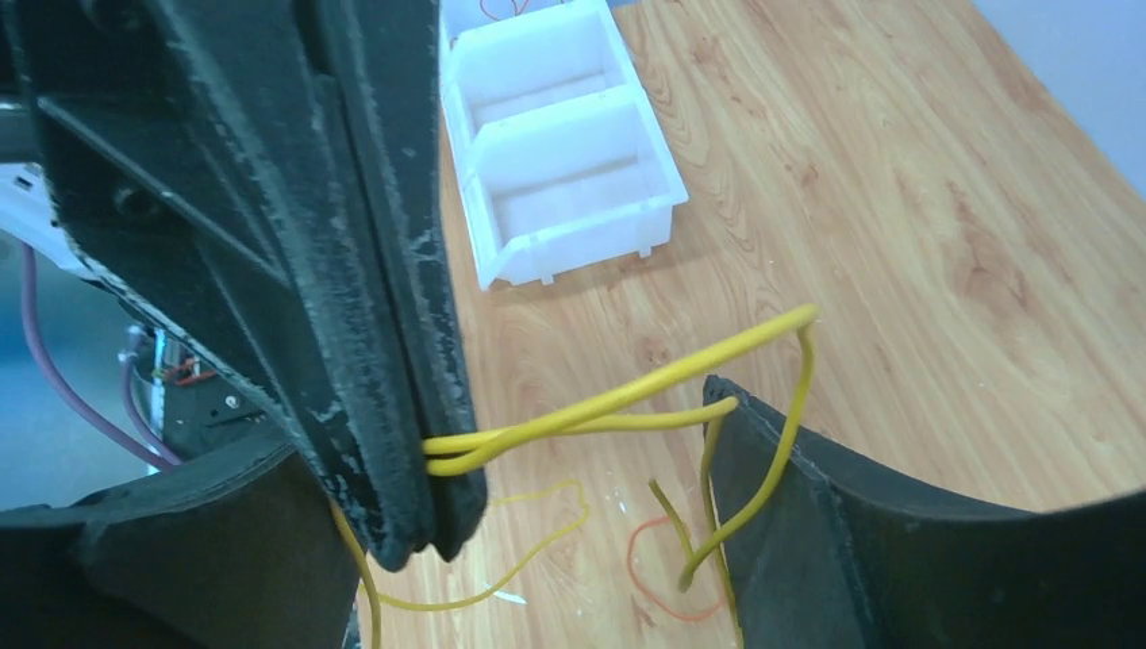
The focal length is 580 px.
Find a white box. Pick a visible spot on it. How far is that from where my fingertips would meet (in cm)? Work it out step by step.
Where the fingertips would meet: pixel (543, 391), depth ≈ 14.9 cm
White box: pixel (570, 183), depth ≈ 55.9 cm
Forward = object depth - fingertip depth = 55.9 - 14.9 = 41.0 cm
Right of the fingertips ≈ 1.0 cm
Down from the fingertips ≈ -15.1 cm
Total distance = √(forward² + right² + down²) = √(41.0² + 1.0² + (-15.1)²) = 43.7 cm
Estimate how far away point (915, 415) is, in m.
0.435
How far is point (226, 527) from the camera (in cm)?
7.6
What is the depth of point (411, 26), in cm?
7.1
